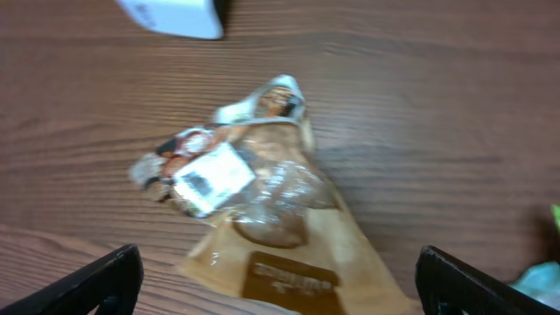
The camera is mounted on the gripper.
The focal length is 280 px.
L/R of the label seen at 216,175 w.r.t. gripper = left
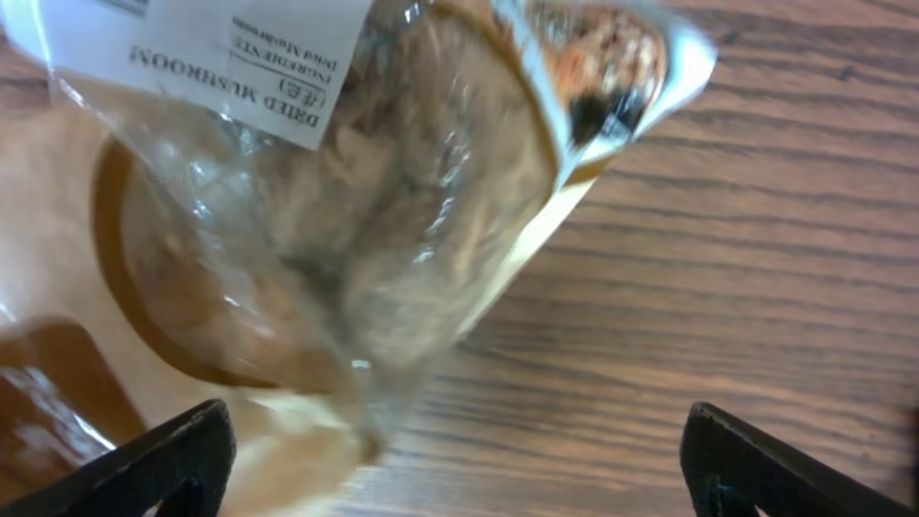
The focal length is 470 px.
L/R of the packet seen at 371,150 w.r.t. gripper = left
